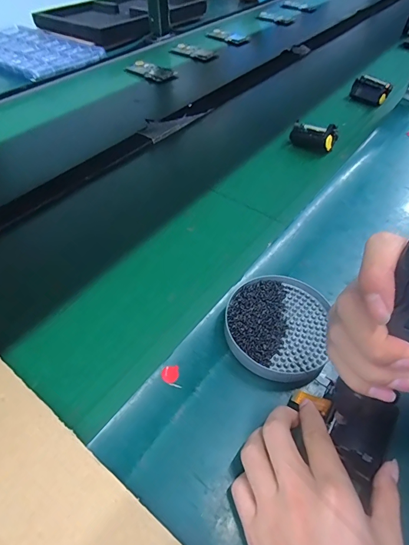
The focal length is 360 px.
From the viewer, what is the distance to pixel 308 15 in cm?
127.3

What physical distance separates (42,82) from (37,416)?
735 mm

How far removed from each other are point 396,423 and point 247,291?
18.1cm

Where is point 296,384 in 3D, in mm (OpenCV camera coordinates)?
(86, 105, 335)

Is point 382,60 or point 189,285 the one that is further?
point 382,60

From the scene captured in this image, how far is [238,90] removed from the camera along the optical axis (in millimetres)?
851

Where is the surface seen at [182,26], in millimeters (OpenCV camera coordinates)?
(-63, -719, 1043)

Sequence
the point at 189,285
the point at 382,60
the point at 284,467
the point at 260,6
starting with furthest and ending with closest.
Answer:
the point at 260,6 > the point at 382,60 > the point at 189,285 > the point at 284,467

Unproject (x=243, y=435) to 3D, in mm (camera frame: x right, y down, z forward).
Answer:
(34, 143, 312)

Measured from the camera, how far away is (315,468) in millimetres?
247

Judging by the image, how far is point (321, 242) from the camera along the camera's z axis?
0.47 m

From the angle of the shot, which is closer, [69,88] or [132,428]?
[132,428]

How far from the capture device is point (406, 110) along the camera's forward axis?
71.3 cm

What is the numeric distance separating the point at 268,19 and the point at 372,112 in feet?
2.38

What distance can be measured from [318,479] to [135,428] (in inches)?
6.02

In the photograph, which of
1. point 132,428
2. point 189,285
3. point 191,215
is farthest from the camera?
point 191,215

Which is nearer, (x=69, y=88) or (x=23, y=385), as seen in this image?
(x=23, y=385)

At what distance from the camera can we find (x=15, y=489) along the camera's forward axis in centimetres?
27.2

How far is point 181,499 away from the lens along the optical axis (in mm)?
275

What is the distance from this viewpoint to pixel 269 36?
121.5 centimetres

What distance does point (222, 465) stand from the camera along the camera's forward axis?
29.5 centimetres

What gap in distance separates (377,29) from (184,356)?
1.49 m

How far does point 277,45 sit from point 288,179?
2.985 ft
